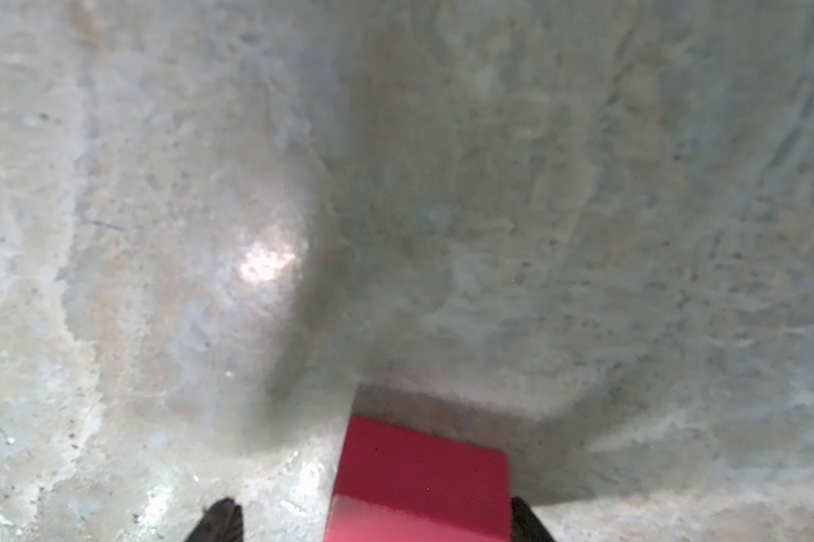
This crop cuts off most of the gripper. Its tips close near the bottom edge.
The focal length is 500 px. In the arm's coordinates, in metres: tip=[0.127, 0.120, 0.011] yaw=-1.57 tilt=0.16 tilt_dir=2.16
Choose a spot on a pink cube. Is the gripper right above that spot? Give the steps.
Pink cube: at (412, 524)
Where the gripper would land: (368, 523)
Gap right in the image ≈ 0.008 m
Gap up in the image ≈ 0.010 m
Image right, in the arm's axes = (cos(yaw), sin(yaw)) = (cos(-1.57), sin(-1.57)) = (0.001, -1.000)
Image up, in the arm's axes = (-sin(yaw), cos(yaw)) = (1.000, 0.001)
Move = gap right * image right + gap up * image up = 0.008 * (0.001, -1.000) + 0.010 * (1.000, 0.001) = (0.010, -0.008) m
Target = tip + move = (0.127, 0.120) + (0.010, -0.008) = (0.137, 0.112) m
Length of the move = sqrt(0.010^2 + (-0.008)^2) = 0.013 m
Lined up (within 0.02 m)? 0.013 < 0.02, so yes
